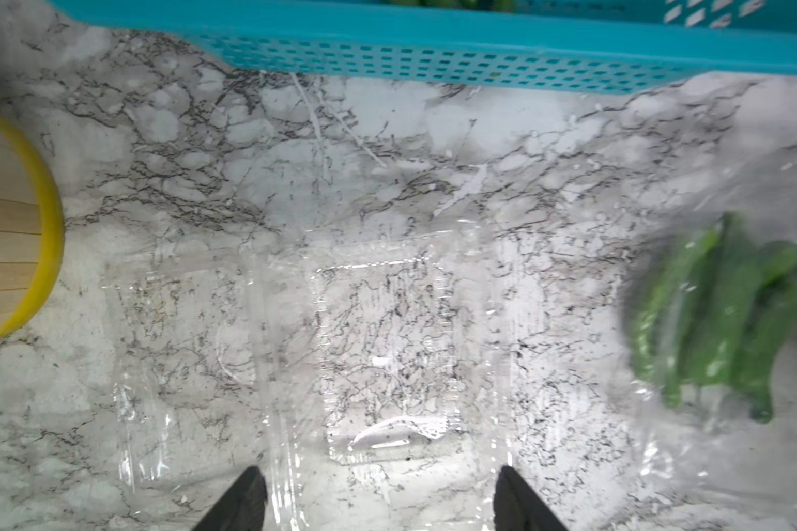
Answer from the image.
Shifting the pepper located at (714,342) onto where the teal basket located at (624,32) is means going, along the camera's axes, 111mm left, 122mm up and 77mm back.
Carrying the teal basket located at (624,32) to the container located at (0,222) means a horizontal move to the left in the frame.
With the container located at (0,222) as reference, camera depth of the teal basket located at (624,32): closer.
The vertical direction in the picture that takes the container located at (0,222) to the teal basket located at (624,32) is up.
